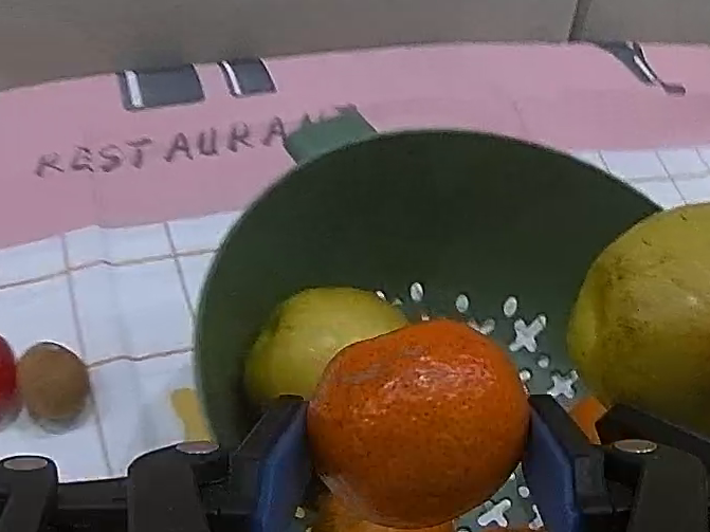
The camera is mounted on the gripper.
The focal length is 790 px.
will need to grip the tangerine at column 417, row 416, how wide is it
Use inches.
1.6 in

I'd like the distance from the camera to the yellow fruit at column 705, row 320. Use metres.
The camera is 0.156 m from the yellow fruit at column 705, row 320.

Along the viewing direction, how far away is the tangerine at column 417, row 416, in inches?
5.1 in, roughly.

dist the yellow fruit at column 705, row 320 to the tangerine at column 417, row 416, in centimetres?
Around 6.6 cm, point to point.

